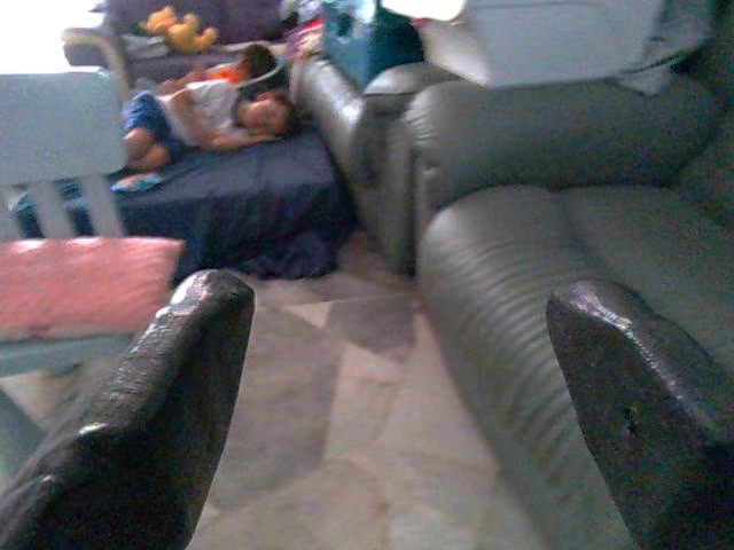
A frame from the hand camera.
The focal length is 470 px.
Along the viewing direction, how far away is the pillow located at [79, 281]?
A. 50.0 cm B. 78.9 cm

B. 78.9 cm

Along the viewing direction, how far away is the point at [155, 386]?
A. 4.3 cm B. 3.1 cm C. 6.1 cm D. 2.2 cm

C. 6.1 cm

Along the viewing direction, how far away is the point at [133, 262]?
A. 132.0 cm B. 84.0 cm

B. 84.0 cm

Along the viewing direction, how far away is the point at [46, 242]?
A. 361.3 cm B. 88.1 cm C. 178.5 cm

B. 88.1 cm

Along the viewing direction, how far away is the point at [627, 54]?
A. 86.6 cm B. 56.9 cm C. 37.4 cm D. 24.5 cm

A. 86.6 cm

